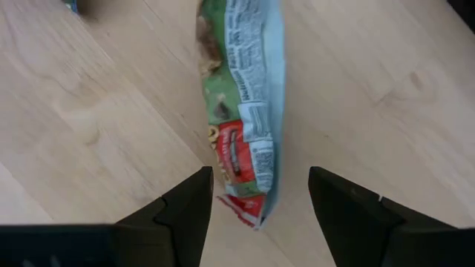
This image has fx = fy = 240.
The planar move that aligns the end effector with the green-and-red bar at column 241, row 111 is 0.4 in to the left and 1.1 in up.
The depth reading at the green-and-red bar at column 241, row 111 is 4.1 in.
